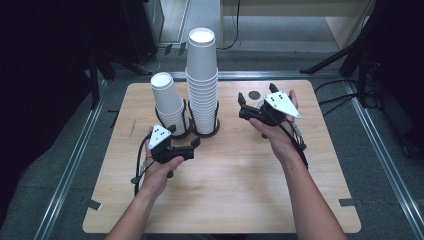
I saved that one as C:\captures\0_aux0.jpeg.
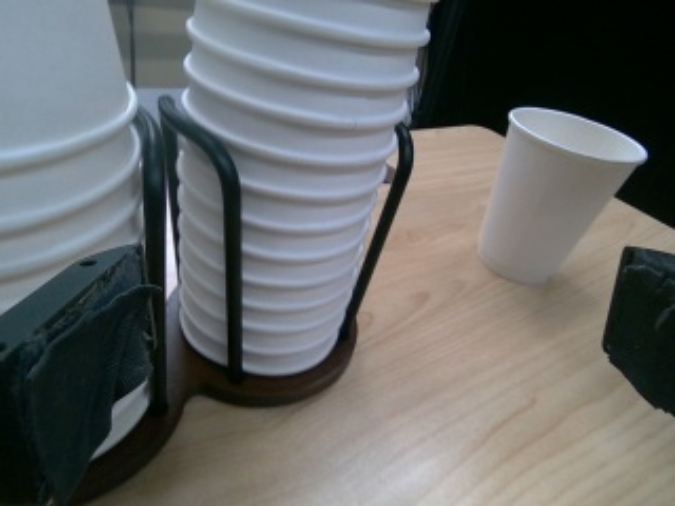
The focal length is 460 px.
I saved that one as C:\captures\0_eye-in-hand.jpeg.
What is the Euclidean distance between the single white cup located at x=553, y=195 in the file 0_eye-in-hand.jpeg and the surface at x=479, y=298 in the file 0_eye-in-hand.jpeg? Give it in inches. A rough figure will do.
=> approx 3in
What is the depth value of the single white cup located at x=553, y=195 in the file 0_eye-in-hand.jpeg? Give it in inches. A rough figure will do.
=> 12in, roughly.
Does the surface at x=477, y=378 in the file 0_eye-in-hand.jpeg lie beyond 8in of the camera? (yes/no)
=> yes
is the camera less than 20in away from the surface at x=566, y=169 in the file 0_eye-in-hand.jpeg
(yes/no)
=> yes
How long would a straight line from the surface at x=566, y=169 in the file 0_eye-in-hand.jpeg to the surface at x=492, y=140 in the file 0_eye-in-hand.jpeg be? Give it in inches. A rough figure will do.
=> Best guess: 13in.
